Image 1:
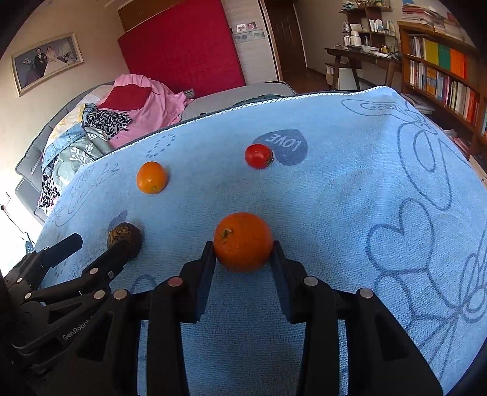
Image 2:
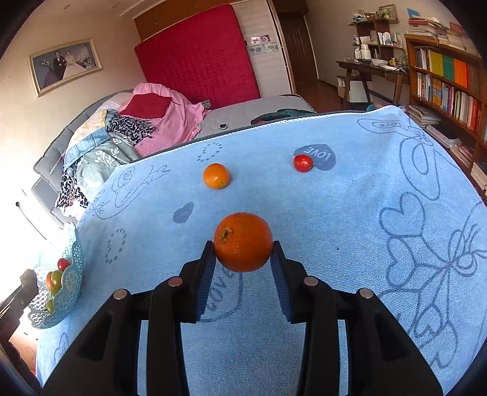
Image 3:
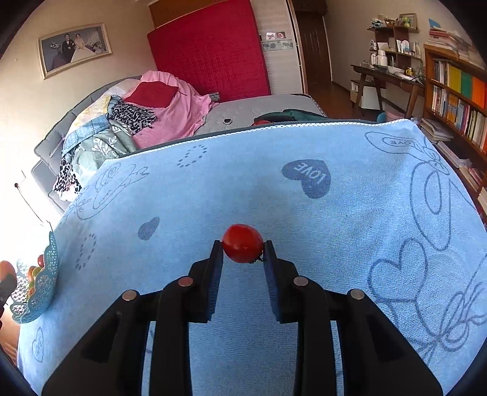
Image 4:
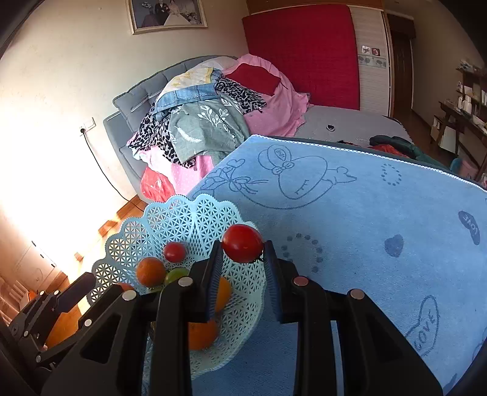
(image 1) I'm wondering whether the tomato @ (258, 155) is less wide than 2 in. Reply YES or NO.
YES.
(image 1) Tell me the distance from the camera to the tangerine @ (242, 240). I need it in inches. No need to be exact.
4 in.
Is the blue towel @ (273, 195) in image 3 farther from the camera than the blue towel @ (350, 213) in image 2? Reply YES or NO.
YES.
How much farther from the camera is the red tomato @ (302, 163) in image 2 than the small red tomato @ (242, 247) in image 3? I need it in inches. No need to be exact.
5 in.
